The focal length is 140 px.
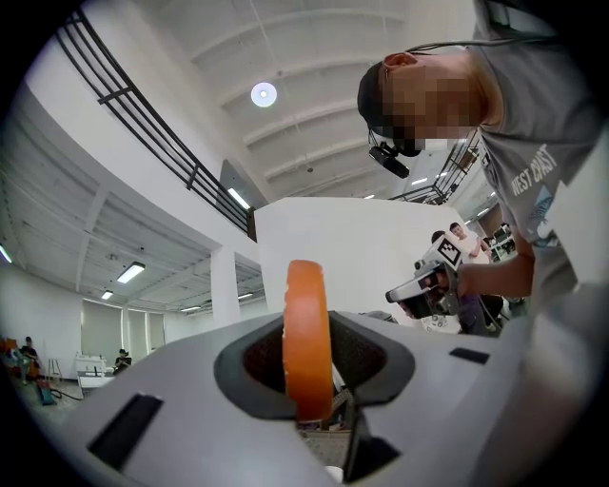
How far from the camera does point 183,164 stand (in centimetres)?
148.4

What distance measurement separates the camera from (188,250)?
1.95 metres

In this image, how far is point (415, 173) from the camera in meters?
5.69

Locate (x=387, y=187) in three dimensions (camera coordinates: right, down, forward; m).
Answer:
(4.580, -3.122, 7.174)

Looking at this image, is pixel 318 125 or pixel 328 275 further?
pixel 318 125

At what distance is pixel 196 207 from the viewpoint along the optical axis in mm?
1384

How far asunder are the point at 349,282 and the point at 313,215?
53.78 inches

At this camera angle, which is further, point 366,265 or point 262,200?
point 262,200

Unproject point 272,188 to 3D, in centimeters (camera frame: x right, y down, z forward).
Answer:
(-141.6, -226.8, 568.1)

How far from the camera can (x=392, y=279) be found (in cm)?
194.7

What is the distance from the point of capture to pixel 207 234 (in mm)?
1480

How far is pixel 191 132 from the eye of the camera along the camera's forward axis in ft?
5.88

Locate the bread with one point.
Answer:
(307,332)

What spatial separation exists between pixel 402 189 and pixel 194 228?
9565mm

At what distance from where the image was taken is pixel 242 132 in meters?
3.59

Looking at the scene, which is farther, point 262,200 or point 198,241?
point 262,200

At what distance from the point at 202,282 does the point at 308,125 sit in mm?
5700

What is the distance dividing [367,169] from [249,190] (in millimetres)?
5185
